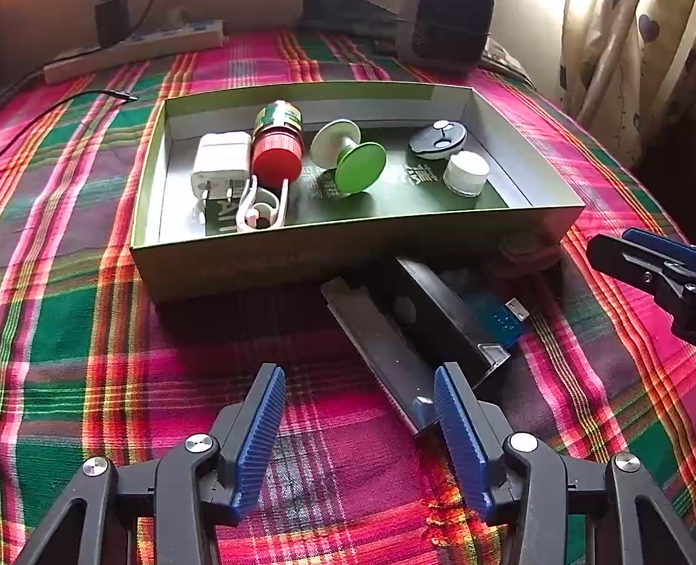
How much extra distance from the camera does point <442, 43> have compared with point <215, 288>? The gap is 215 mm.
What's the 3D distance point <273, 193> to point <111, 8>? That's roughly 407 mm.
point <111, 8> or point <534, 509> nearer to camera It looks like point <534, 509> is nearer.
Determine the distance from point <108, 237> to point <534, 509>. Best guess: 214 mm.
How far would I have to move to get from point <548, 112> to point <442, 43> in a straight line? My estimate is 162 mm.
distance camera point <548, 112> Close to 385 mm.
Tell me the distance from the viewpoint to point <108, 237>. Its depth is about 170 mm.
